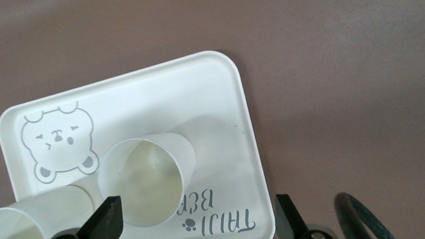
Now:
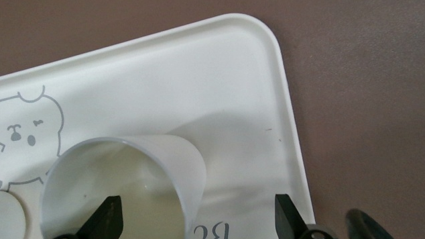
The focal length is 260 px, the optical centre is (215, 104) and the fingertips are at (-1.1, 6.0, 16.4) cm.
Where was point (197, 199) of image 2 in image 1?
[190, 175]
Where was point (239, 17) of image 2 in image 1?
[212, 53]
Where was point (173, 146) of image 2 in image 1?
[172, 140]
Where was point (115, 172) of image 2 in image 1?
[134, 159]
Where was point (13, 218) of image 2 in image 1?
[61, 194]
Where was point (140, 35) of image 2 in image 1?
[144, 66]
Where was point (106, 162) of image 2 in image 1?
[129, 152]
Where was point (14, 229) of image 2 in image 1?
[62, 201]
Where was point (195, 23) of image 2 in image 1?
[182, 57]
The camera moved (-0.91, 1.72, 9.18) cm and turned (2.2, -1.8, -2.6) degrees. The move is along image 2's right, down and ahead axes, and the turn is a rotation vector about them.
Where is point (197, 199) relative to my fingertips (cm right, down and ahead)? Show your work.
Match in image 1: (190, 175)
Lens distortion: small, but the point shifts too little to triangulate reliably
Depth by eye ≈ 16.2 cm
Right of the camera = (x - centre x) × depth / focal length = (197 - 215) × 16.2 / 260 = -1.1 cm
Down from the camera = (y - centre y) × depth / focal length = (199 - 104) × 16.2 / 260 = 5.9 cm
From the fingertips = (right, down, depth) - fingertips = (-1.1, 5.9, 16.2) - (-1.1, 6.0, 16.4) = (0.0, -0.1, -0.2) cm
Between the fingers? yes
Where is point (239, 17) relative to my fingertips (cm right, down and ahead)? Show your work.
Match in image 1: (212, 53)
Lens distortion: small
Corrected for the turn = (212, 53) rotated by (-2.2, 1.8, 2.6) degrees = (222, 63)
Parallax in y = 63 - 17 = 46 px
Pixels from centre = 63 - 104 = -41 px
Depth = (focal length × move down - pixels from centre × move ahead) / parallax = (260 × 1.72 - (-41) × 9.18) / 46 = (447.2 - (-376.38)) / 46 = 823.58 / 46 = 17.9 cm
Right of the camera = (x - centre x) × depth / focal length = (239 - 215) × 17.9 / 260 = 1.7 cm
Down from the camera = (y - centre y) × depth / focal length = (17 - 104) × 17.9 / 260 = -6.0 cm
From the fingertips = (right, down, depth) - fingertips = (1.7, -6.0, 17.9) - (-1.1, 6.0, 16.4) = (2.8, -12.0, 1.5) cm
Between the fingers? no
